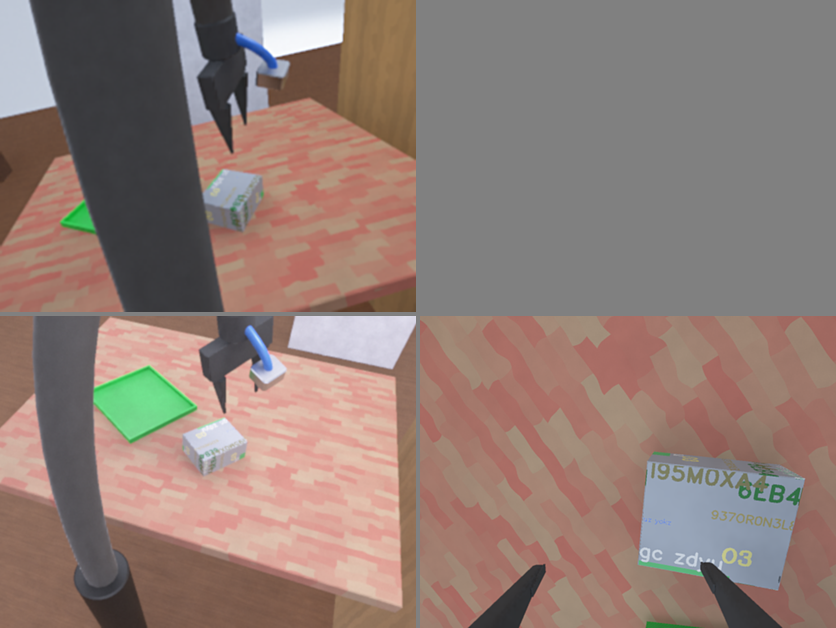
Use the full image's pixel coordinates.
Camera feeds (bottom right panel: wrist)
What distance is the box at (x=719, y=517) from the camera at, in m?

0.193 metres

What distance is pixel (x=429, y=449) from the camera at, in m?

0.293 metres

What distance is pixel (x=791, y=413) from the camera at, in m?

0.214 metres

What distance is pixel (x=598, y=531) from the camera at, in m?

0.273 metres

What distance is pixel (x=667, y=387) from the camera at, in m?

0.229 metres

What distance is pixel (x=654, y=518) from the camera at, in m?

0.204 metres

